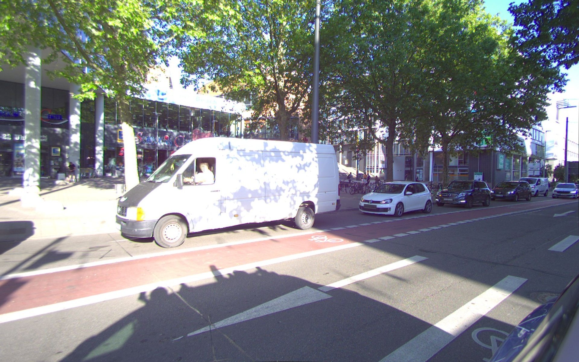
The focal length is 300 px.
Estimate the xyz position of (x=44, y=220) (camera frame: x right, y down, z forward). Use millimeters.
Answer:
(-6967, 1183, 8634)

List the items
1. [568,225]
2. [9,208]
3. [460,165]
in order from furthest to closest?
1. [460,165]
2. [9,208]
3. [568,225]

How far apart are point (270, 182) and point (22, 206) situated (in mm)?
11182

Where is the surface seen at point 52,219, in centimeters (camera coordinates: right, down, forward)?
(-684, 119, 880)

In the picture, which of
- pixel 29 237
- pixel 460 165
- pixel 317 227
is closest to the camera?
pixel 29 237

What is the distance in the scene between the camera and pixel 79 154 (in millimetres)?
33138

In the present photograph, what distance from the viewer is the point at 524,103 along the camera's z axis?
26406 millimetres

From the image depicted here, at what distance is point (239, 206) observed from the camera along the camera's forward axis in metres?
7.52

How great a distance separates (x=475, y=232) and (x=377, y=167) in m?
65.4

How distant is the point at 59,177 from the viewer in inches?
1001

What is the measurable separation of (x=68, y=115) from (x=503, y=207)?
111 ft

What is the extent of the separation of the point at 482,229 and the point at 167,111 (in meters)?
38.8

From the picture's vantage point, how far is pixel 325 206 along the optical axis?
31.3ft

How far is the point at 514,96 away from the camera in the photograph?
2737cm

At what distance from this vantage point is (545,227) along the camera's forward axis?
371 inches

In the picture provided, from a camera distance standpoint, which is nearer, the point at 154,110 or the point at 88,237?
the point at 88,237

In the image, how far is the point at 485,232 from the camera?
8.51m

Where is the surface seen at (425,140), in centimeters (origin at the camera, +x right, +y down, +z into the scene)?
(1673, -424, 3573)

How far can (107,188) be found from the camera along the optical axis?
21.8 metres

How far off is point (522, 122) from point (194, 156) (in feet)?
98.7

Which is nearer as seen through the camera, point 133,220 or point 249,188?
point 133,220

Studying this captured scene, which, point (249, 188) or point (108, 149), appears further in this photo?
point (108, 149)

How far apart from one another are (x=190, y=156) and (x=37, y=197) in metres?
12.9
